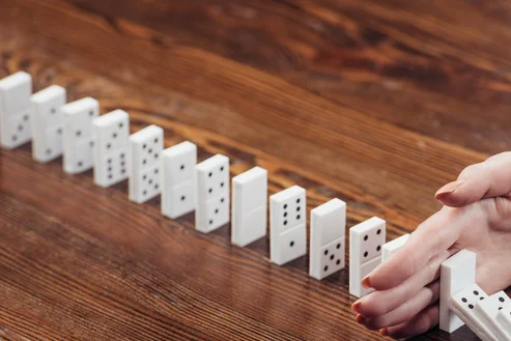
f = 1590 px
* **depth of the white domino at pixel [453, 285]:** 92.3 centimeters
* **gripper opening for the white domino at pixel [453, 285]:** 1.9 centimeters
